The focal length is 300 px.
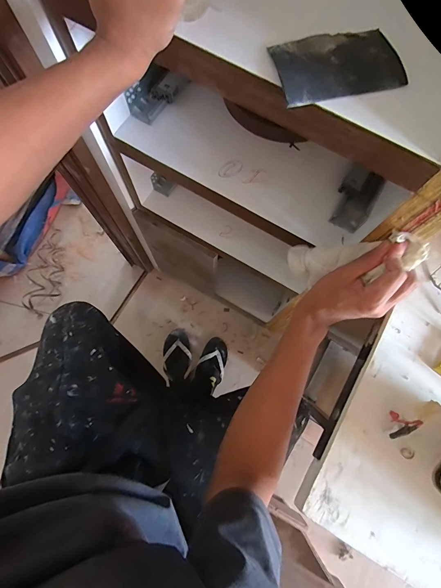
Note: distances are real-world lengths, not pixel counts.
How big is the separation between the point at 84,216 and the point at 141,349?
1.943ft

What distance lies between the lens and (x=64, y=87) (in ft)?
0.813

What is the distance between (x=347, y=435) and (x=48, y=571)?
299 millimetres

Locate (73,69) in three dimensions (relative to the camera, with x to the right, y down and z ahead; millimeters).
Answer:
(-124, -189, 253)

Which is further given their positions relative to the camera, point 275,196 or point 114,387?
point 114,387

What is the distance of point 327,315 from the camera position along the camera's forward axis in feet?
1.288

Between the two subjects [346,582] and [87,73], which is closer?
[87,73]

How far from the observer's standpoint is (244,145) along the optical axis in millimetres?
497

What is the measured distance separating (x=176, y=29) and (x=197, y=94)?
246 millimetres

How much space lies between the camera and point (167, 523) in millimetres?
415

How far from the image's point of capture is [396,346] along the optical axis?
373 millimetres

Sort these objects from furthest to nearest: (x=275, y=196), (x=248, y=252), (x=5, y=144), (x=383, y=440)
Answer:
(x=248, y=252) → (x=275, y=196) → (x=383, y=440) → (x=5, y=144)

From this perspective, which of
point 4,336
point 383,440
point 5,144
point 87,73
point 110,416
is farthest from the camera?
point 4,336

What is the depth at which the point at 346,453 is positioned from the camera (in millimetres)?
339

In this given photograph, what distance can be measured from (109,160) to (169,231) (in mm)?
221

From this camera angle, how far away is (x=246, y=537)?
28.6 cm

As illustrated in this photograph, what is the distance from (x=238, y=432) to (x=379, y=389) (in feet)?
0.601

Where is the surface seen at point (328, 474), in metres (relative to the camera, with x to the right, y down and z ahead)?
(0.119, 0.200, 0.332)

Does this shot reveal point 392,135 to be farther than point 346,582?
No

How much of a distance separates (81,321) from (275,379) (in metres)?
0.447

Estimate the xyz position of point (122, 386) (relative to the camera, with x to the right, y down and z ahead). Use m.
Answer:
(-0.194, 0.183, 0.597)

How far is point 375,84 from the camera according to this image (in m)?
0.272

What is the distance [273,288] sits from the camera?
1.050 m
